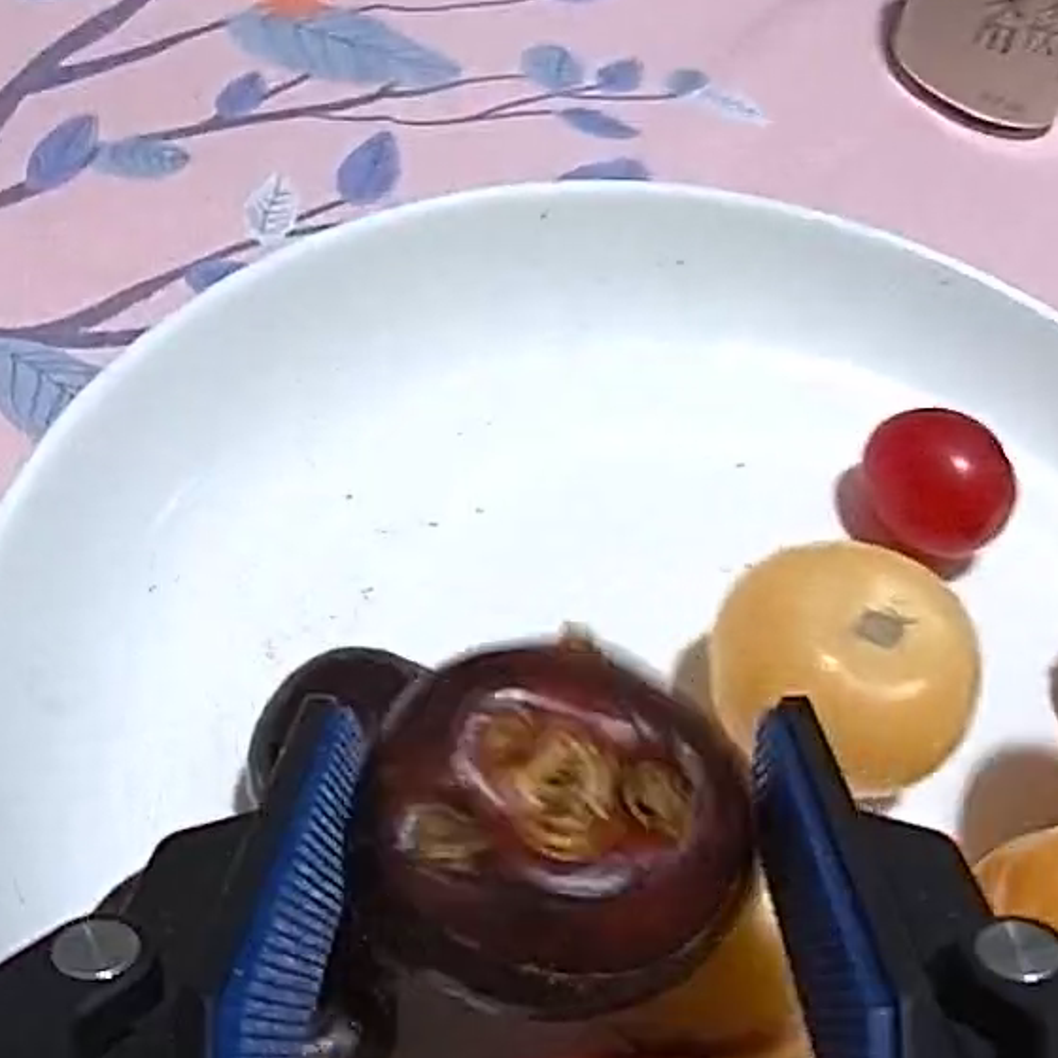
(1) How wide must the gripper open to fit around the dark chestnut located at <554, 824>? Tell me briefly.
Solution: Maybe 3.8 centimeters.
(2) which one closer to camera, the dark chestnut located at <554, 824> or the white plate? Tell me briefly.
Solution: Going with the dark chestnut.
